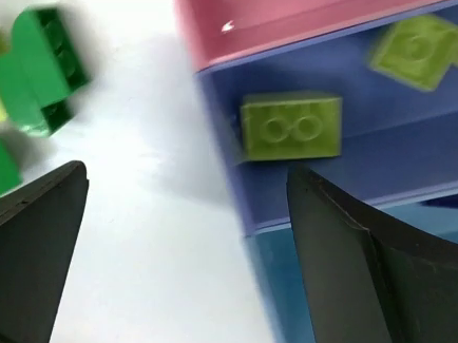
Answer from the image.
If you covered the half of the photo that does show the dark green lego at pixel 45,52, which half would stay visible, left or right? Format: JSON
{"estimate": "right"}

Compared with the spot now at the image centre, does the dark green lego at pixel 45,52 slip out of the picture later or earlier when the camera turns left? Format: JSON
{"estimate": "later"}

